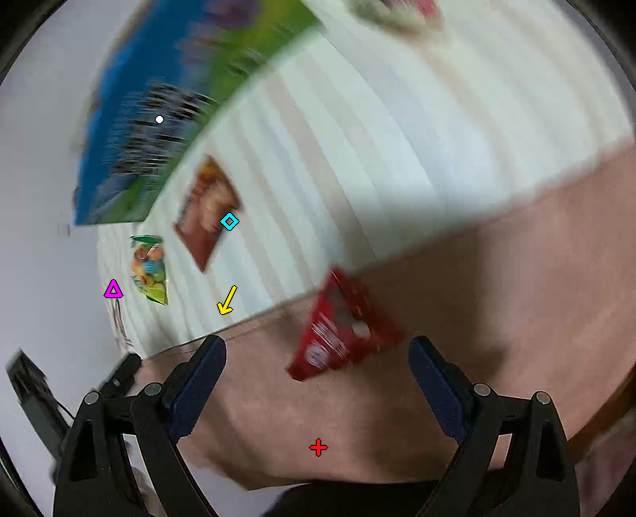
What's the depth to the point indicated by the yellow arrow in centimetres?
22.8

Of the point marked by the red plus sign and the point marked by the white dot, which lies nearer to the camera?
point marked by the white dot

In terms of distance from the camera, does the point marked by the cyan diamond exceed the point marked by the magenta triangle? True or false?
False

